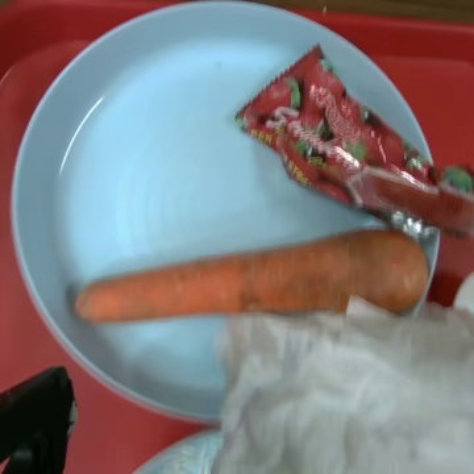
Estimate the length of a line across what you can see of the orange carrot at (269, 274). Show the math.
Real size ≈ 13.3 cm
Edges: (102, 280), (427, 269)
Apparent size = √((427 − 102)² + (280 − 269)²) = 325 px
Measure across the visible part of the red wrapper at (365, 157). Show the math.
Real size ≈ 11.6 cm
Edges: (268, 84), (469, 236)
Apparent size = √((469 − 268)² + (236 − 84)²) = 252 px
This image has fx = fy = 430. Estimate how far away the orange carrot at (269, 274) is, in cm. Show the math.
Depth = focal length × real size ÷ apparent size = 430 × 13.3 ÷ 325 = 17.6 cm
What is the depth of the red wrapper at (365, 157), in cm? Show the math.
Depth = focal length × real size ÷ apparent size = 430 × 11.6 ÷ 252 = 19.8 cm
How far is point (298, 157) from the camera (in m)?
0.199
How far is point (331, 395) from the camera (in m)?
0.142
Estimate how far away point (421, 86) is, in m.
0.235
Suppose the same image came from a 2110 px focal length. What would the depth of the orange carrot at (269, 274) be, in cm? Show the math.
Depth = focal length × real size ÷ apparent size = 2110 × 13.3 ÷ 325 = 86.3 cm
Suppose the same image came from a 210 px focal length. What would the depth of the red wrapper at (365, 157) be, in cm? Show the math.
Depth = focal length × real size ÷ apparent size = 210 × 11.6 ÷ 252 = 9.7 cm
